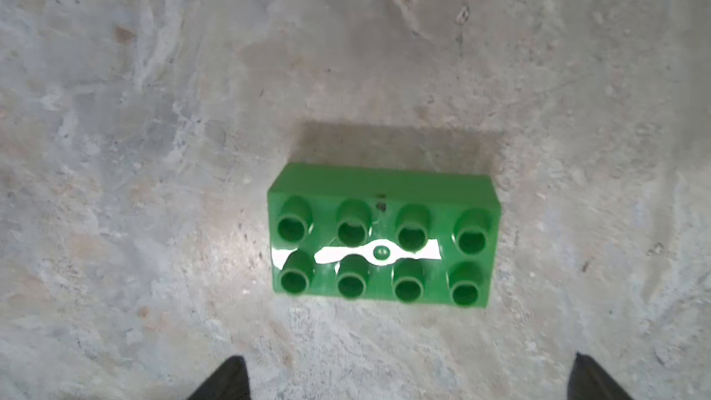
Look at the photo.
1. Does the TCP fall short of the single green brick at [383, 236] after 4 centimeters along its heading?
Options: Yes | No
No
